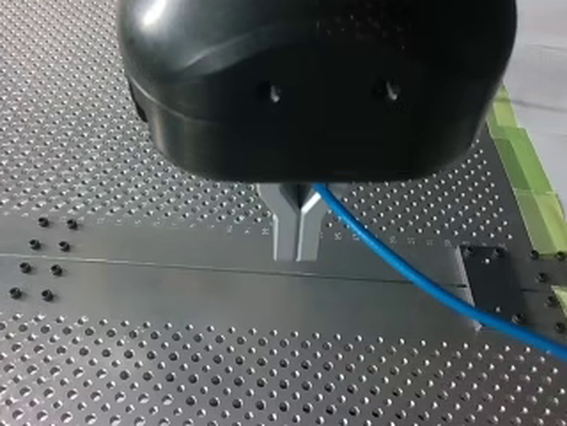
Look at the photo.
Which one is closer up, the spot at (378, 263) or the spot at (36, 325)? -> The spot at (36, 325).
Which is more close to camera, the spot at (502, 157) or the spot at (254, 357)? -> The spot at (254, 357).
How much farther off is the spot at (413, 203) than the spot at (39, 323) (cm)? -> Approximately 15.2 cm.
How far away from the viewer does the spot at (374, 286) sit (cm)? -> Approximately 55.1 cm.
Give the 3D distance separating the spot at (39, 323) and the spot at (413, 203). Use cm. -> Approximately 42.0 cm.
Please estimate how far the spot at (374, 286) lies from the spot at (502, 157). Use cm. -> Approximately 28.2 cm.
